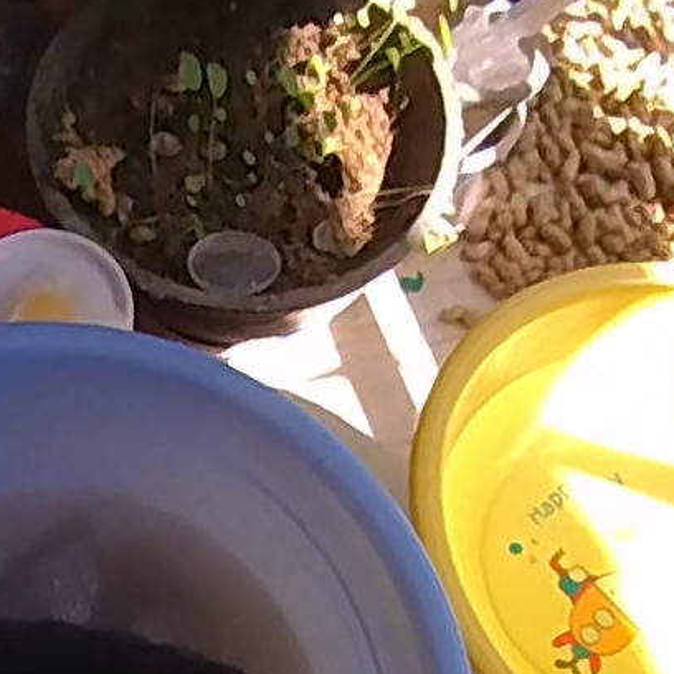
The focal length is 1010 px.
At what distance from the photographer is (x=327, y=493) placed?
0.526 m

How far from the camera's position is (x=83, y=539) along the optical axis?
0.573 m

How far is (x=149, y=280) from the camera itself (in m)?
0.781

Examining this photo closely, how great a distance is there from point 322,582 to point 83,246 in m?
0.341

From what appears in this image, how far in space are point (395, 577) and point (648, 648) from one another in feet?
0.801

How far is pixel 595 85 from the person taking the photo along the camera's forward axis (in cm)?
123.0

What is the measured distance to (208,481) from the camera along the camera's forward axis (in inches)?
22.61

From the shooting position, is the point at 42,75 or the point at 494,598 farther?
the point at 42,75

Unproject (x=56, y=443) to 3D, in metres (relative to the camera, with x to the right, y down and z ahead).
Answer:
(-0.159, 0.059, 0.560)

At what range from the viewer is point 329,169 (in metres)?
0.896

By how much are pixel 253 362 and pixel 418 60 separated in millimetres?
300

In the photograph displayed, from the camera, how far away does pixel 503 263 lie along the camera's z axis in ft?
3.551

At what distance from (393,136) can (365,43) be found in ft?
0.272

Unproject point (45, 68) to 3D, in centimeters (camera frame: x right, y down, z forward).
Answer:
(-24.4, -22.1, 85.7)

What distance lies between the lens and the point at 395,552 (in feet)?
1.669

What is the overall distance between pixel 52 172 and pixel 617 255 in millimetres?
598

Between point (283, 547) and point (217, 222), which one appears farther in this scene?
point (217, 222)

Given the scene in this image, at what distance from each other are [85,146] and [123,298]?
0.550 feet

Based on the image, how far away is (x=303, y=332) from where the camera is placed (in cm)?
101.4

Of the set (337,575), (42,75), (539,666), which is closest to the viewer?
(337,575)

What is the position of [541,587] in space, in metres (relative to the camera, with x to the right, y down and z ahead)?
(0.133, 0.166, 0.678)

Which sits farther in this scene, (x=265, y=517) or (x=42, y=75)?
(x=42, y=75)

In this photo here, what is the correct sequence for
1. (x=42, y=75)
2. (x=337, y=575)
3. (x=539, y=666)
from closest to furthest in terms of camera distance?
(x=337, y=575) < (x=539, y=666) < (x=42, y=75)
